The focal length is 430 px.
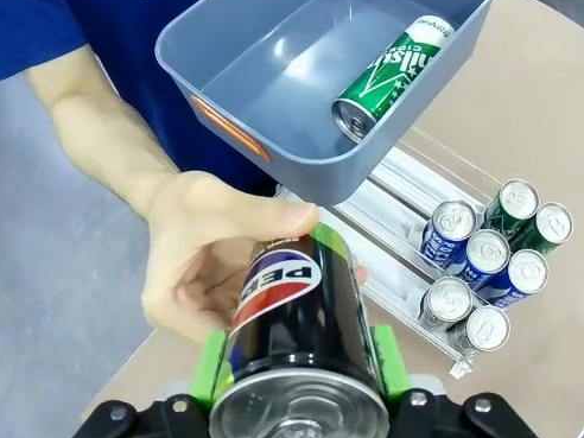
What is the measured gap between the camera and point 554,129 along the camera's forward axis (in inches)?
24.72

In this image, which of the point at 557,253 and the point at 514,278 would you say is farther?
the point at 557,253

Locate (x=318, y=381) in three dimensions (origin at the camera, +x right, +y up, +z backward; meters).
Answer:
(0.006, -0.040, -0.101)

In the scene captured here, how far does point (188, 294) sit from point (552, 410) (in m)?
0.55

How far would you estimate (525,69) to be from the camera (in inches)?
26.57

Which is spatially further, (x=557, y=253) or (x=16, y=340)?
(x=16, y=340)

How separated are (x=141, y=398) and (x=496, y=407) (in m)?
0.61

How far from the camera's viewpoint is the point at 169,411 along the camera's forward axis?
0.318 ft

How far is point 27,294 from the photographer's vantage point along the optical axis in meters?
1.65

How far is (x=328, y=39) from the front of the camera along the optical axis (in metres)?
0.41

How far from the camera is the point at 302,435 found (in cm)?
10.7

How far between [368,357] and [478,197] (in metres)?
0.56

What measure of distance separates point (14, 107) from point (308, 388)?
2.70m

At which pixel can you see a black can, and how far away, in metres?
(298, 319), 0.119 metres

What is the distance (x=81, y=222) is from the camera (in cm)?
174.7

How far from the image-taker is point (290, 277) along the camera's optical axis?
0.461ft

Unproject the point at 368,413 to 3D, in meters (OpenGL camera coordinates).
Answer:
(0.020, -0.051, -0.103)

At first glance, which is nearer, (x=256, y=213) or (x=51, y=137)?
(x=256, y=213)
